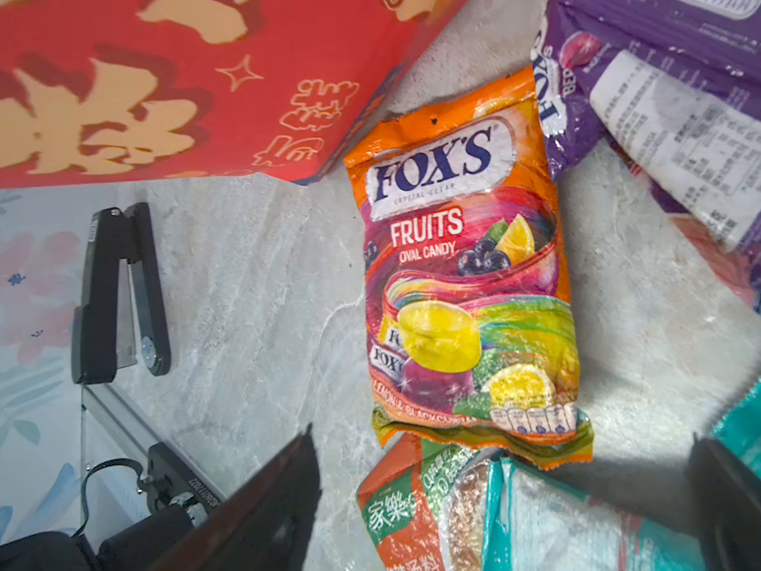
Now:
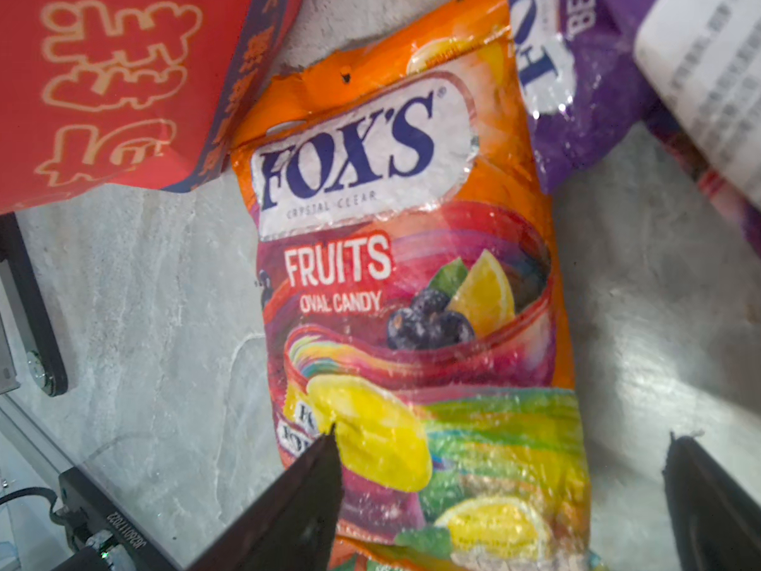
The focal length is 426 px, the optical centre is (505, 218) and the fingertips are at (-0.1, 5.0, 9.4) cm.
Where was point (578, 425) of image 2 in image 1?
[571, 324]
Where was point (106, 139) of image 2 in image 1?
[292, 144]
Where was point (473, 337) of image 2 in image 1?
[509, 265]
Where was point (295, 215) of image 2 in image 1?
[400, 201]
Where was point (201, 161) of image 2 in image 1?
[323, 166]
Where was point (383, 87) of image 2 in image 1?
[459, 126]
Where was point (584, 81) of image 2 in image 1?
[570, 117]
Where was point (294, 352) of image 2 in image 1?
[391, 292]
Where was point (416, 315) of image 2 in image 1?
[476, 254]
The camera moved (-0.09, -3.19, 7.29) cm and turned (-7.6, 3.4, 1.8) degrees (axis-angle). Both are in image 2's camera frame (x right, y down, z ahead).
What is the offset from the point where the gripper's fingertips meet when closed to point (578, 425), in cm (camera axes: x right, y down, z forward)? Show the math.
Match in image 1: (571, 324)
Lens distortion: small
Corrected for the turn = (571, 324) rotated by (7.6, -3.4, -1.8) degrees = (546, 263)
Shift in y = 263 − 425 = -162 px
Pixels from centre = 263 − 218 = 45 px
Depth = (focal length × move down − pixels from centre × move ahead) / shift = (426 × (-3.19) − 45 × 7.29) / (-162) = (-1358.94 − 328.05) / (-162) = -1686.99 / (-162) = 10.4 cm
Right of the camera ≈ 1.8 cm
Down from the camera ≈ 4.7 cm
From the fingertips = (right, down, depth) − fingertips = (1.8, 4.7, 10.4) − (-0.1, 5.0, 9.4) = (1.9, -0.3, 1.0) cm
Between the fingers? maybe
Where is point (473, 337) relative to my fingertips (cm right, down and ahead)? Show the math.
Match in image 1: (509, 265)
Lens distortion: small
Corrected for the turn = (509, 265) rotated by (7.6, -3.4, -1.8) degrees = (484, 209)
Shift in y = 209 − 337 = -128 px
Pixels from centre = 209 − 218 = -9 px
Depth = (focal length × move down − pixels from centre × move ahead) / shift = (426 × (-3.19) − (-9) × 7.29) / (-128) = (-1358.94 − (-65.61)) / (-128) = -1293.33 / (-128) = 10.1 cm
Right of the camera = (x − centre x) × depth / focal length = (473 − 505) × 10.1 / 426 = -0.8 cm
Down from the camera = (y − centre y) × depth / focal length = (337 − 218) × 10.1 / 426 = 2.8 cm
From the fingertips = (right, down, depth) − fingertips = (-0.8, 2.8, 10.1) − (-0.1, 5.0, 9.4) = (-0.7, -2.2, 0.7) cm
Between the fingers? no
